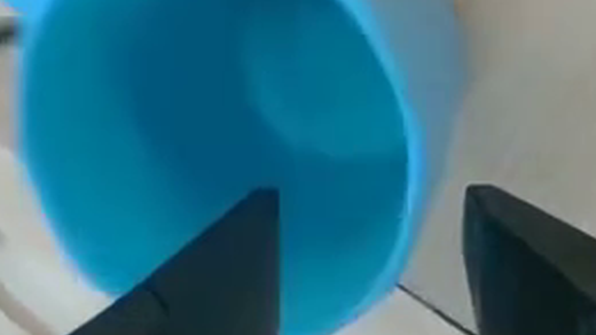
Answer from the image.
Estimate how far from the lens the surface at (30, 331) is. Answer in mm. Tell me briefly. From where the picture was taken, the surface at (30, 331) is about 383 mm away.
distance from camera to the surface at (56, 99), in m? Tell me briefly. The depth of the surface at (56, 99) is 0.152 m.
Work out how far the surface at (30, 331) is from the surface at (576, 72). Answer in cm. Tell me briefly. The real-world distance between the surface at (30, 331) and the surface at (576, 72) is approximately 29.8 cm.
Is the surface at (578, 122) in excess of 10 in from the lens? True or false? False.
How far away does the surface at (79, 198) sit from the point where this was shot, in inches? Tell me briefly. The surface at (79, 198) sits 6.1 in from the camera.
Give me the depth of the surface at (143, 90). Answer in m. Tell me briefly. In this image, the depth of the surface at (143, 90) is roughly 0.169 m.
